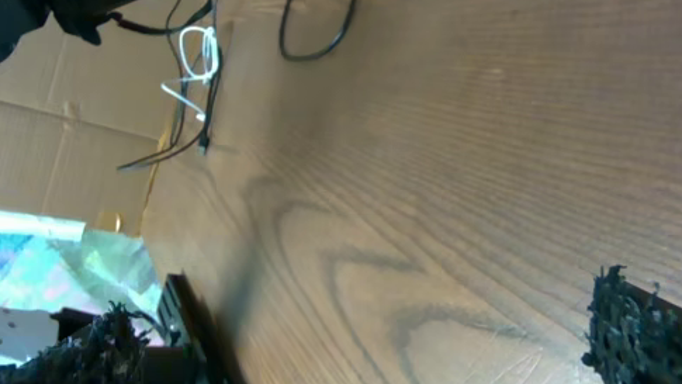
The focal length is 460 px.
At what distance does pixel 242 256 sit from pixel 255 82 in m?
0.226

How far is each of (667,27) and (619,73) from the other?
0.025 metres

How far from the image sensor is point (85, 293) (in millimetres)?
945

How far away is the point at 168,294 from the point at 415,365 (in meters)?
0.463

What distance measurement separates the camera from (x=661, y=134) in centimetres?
18.5

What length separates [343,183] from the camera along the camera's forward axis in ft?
1.218

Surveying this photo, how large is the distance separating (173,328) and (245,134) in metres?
0.250

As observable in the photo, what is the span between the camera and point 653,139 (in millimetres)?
187

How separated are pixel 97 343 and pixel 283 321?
1.092 ft

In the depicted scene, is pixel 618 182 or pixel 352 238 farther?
pixel 352 238

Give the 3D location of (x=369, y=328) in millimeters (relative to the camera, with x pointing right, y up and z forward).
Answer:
(19, -91, 311)

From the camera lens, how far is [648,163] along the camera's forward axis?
187mm

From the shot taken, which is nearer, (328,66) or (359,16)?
(359,16)

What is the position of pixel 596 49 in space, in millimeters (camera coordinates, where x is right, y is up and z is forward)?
(124, 69, 215)

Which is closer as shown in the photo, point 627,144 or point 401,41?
point 627,144

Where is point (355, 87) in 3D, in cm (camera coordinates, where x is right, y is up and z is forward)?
(1.2, 8.9, 38.5)

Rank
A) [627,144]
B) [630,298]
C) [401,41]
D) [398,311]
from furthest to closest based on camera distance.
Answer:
[401,41] > [398,311] > [627,144] > [630,298]

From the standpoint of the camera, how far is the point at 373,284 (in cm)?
31.7

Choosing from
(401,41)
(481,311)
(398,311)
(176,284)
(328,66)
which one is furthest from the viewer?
(176,284)

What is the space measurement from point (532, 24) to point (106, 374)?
0.255 metres

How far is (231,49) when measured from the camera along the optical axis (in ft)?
2.296

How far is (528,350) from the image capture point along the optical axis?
21.6 cm

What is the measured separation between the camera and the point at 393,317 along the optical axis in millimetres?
295
